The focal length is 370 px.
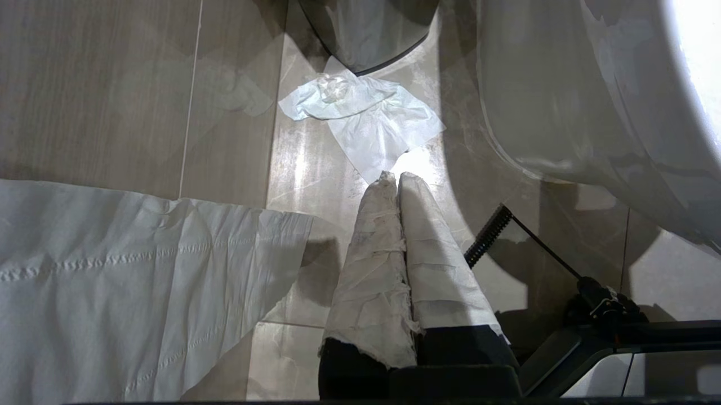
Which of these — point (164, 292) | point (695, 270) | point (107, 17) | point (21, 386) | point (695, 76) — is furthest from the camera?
point (695, 270)

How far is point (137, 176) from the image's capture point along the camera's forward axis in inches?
10.95

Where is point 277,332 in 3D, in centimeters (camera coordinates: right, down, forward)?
(-13.7, 20.7, 61.1)

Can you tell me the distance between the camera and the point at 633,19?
21.3 cm

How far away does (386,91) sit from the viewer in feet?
1.977

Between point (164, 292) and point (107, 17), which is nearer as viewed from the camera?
point (164, 292)

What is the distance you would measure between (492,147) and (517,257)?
187 mm

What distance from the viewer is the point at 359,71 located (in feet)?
1.948

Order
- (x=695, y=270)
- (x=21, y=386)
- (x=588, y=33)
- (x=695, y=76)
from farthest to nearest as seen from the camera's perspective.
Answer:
(x=695, y=270) → (x=588, y=33) → (x=695, y=76) → (x=21, y=386)

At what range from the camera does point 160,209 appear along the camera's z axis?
13.6 centimetres

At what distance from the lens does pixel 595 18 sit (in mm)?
258

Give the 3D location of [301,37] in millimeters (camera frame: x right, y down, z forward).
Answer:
(-98, -286, 612)

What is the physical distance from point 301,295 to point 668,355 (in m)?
0.478

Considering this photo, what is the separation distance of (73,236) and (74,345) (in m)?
0.033

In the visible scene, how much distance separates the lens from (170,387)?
0.555 feet

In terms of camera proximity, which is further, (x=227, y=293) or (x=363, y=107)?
(x=363, y=107)

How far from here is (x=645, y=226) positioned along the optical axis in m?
0.605

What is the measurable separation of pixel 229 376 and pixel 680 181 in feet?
1.818

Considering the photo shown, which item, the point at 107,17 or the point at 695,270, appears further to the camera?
the point at 695,270

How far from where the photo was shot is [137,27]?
0.253 metres

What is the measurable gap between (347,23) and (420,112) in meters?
0.192

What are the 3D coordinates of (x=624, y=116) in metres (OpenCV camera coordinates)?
(0.183, -0.064, 0.250)

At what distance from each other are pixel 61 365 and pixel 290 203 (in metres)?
0.517
